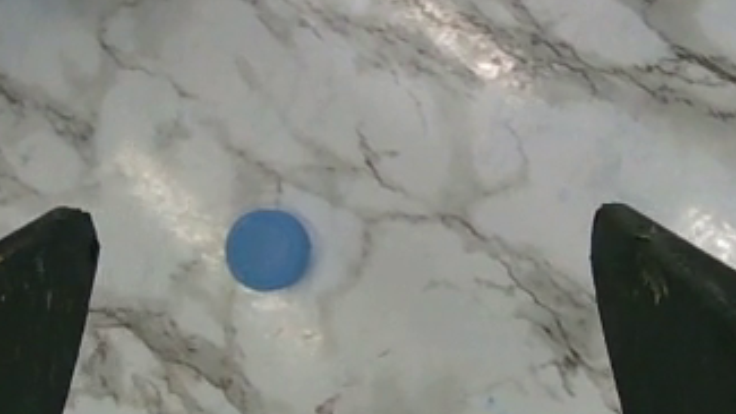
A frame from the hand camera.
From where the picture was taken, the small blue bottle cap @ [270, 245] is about 36 centimeters away.
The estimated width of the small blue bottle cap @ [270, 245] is 4 centimeters.
